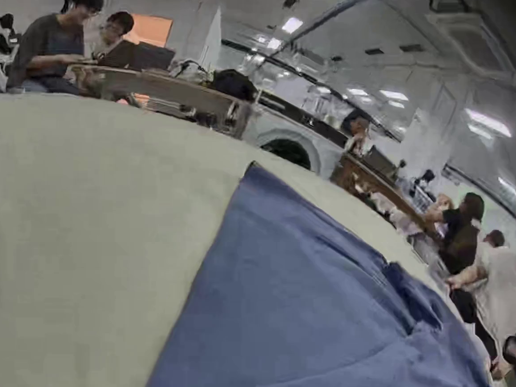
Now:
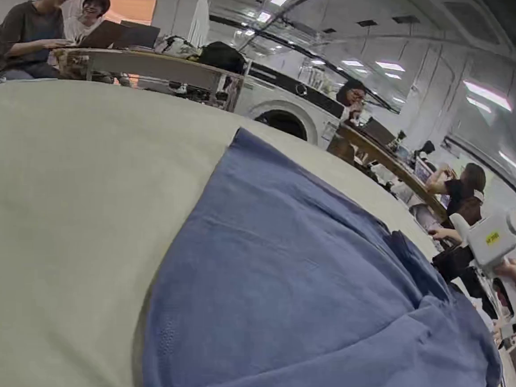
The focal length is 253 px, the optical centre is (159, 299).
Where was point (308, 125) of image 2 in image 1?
[312, 154]
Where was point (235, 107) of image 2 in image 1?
[242, 134]
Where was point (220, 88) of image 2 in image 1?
[229, 114]
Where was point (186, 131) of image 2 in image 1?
[201, 160]
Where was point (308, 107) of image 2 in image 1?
[313, 137]
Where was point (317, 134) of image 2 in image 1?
[320, 163]
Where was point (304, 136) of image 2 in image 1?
[308, 165]
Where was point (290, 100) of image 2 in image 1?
[296, 129]
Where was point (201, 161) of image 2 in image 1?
[218, 191]
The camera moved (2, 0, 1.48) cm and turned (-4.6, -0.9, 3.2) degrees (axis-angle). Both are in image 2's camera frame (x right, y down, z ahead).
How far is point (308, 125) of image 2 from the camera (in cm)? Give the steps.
Same point in image 1: (312, 154)
Lens distortion: too large to triangulate
Depth by eye ≈ 102.4 cm
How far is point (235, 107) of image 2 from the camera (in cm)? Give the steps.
Same point in image 1: (242, 134)
Lens distortion: too large to triangulate
Depth by eye ≈ 105.7 cm
